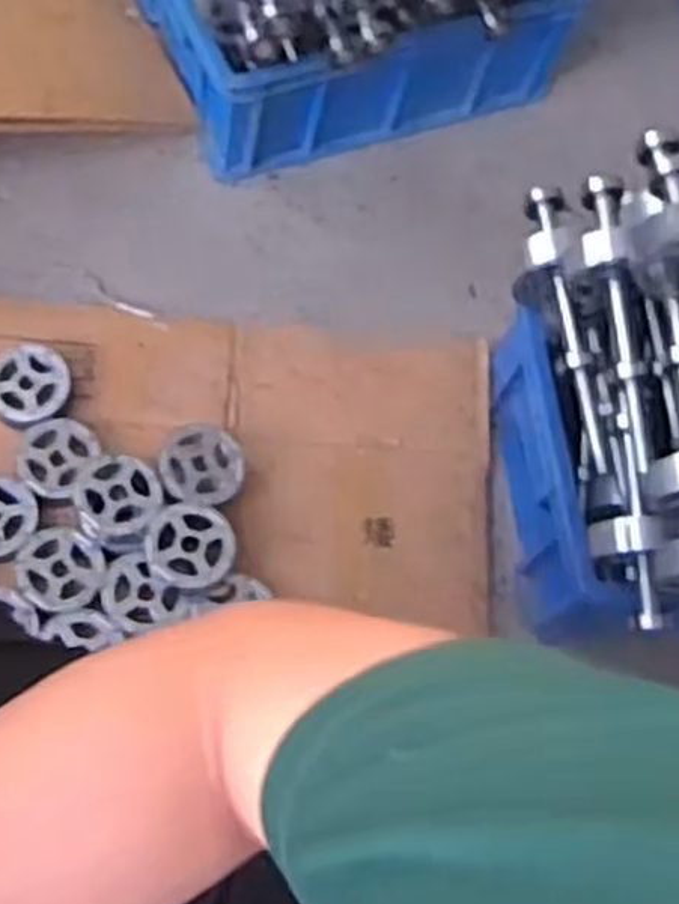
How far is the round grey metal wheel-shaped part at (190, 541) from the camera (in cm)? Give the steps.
Edges: (143, 547), (237, 547)
True size ≈ 8.2 cm
Size in the image = 237 − 143 = 94 px
Focal length ≈ 1090 px
Depth = focal length × true size / size in the image = 1090 × 8.2 / 94 = 95.1 cm
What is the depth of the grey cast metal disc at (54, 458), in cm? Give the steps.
Edges: (82, 423), (31, 490)
True size ≈ 7.7 cm
Size in the image = √((82 − 31)² + (490 − 423)²) = 84 px
Depth = focal length × true size / size in the image = 1090 × 7.7 / 84 = 99.9 cm
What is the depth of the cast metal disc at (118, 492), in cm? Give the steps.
Edges: (71, 497), (164, 498)
True size ≈ 8.3 cm
Size in the image = √((164 − 71)² + (498 − 497)²) = 93 px
Depth = focal length × true size / size in the image = 1090 × 8.3 / 93 = 97.3 cm
